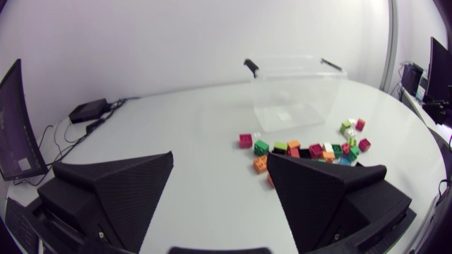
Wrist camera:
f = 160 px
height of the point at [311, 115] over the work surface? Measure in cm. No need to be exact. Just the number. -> 4
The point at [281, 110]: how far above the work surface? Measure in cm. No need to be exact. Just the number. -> 8
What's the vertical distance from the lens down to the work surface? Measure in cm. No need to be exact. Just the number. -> 30
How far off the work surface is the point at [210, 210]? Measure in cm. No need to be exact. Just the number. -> 0
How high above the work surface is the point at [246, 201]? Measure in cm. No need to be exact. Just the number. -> 0
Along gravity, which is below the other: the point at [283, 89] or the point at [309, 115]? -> point at [309, 115]
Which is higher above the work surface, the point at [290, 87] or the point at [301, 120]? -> point at [290, 87]
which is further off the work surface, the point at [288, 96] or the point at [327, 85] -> point at [327, 85]
